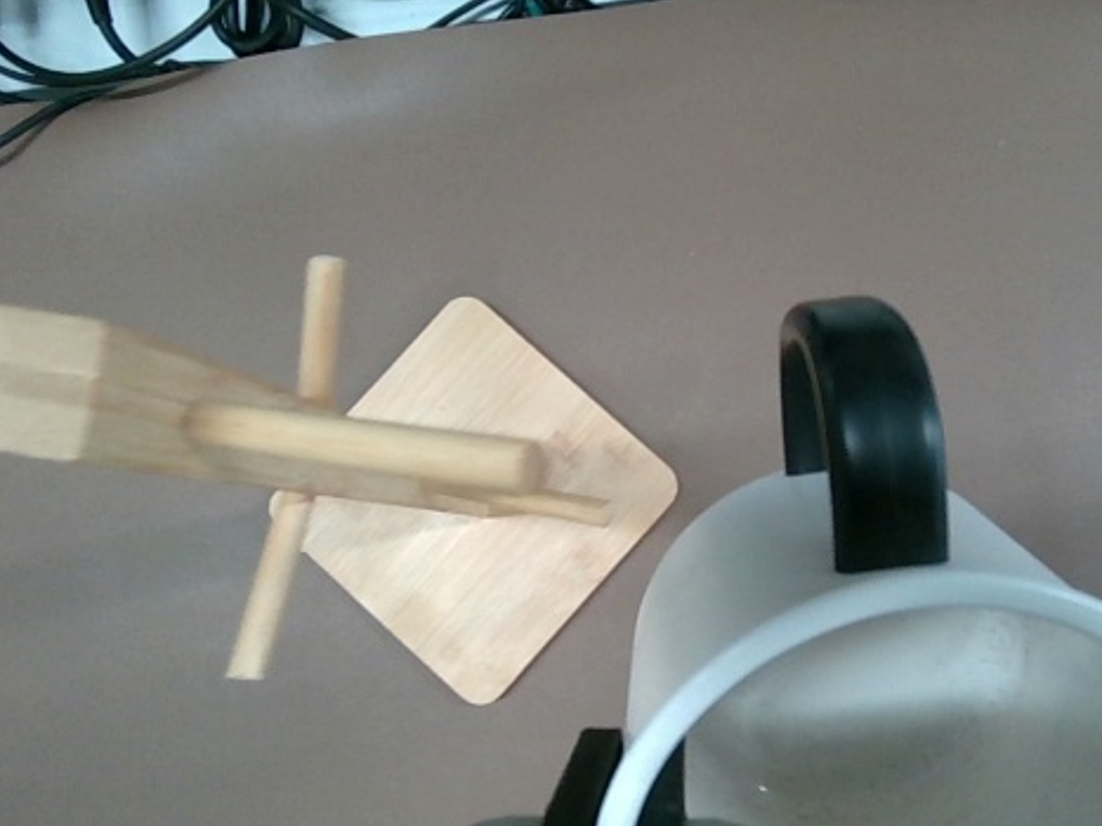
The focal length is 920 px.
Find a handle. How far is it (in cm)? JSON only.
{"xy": [860, 416], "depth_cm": 12.2}
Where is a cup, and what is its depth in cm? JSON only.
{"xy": [893, 695], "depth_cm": 20.3}
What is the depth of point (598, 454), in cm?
48.2
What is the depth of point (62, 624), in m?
0.485
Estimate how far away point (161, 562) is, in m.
0.488
